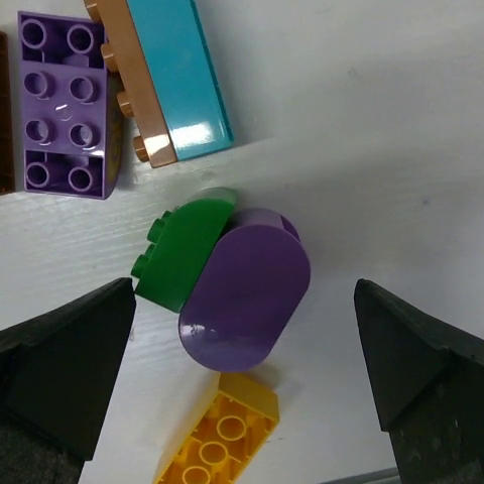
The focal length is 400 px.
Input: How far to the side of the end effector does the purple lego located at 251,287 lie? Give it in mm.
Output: 3 right
